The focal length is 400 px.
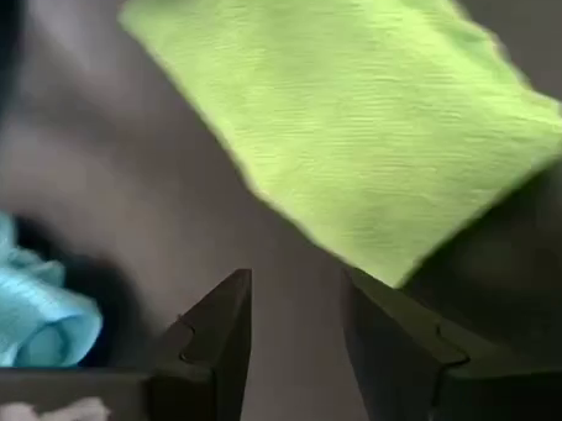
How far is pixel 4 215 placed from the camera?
0.279 m

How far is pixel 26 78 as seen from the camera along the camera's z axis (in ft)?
0.955

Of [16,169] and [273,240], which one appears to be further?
[16,169]

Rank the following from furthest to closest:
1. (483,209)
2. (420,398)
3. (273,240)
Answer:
(273,240), (483,209), (420,398)

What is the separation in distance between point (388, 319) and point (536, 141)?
0.283 ft

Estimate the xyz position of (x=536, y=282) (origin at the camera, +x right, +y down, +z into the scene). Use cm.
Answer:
(8.0, 2.3, 12.9)

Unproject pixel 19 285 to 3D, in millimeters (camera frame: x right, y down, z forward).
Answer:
(-147, 42, 212)

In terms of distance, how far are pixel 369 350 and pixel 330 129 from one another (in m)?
0.097

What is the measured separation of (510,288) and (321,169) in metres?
0.077

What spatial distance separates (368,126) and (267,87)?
51 mm

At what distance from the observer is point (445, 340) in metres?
0.066

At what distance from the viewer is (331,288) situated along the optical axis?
0.163 metres

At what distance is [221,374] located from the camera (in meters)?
0.061

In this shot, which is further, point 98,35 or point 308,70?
point 98,35

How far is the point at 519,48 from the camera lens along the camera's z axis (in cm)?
13.4

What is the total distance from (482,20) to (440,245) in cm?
7.8

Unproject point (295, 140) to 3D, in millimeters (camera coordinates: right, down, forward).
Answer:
(6, -29, 167)

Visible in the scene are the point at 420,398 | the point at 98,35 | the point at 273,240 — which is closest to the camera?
the point at 420,398

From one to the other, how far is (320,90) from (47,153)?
8.38 inches

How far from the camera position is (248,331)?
0.292ft

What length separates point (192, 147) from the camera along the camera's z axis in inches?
8.01

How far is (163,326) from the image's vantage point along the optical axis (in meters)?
0.209
